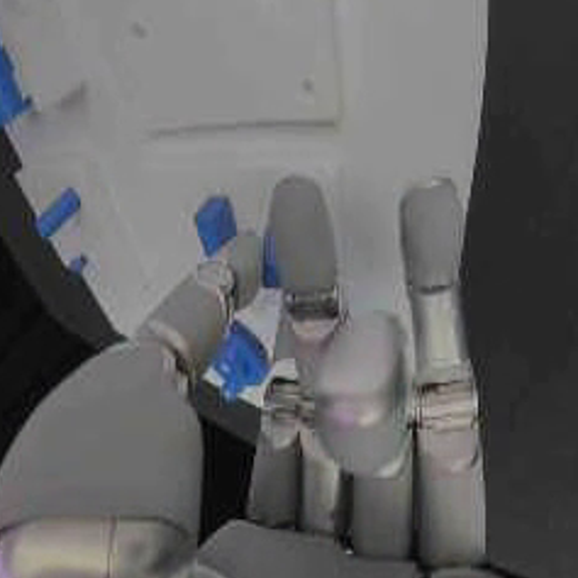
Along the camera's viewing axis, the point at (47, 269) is 45.1 centimeters out.
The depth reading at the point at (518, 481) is 18.5 centimeters.
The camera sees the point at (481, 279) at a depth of 13.1 centimeters.
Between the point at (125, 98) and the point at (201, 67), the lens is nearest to the point at (201, 67).
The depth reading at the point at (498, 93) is 9.0 centimeters.
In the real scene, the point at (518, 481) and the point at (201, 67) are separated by 27.0 centimeters, point to point.
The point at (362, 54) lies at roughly 10.3 centimeters from the camera.
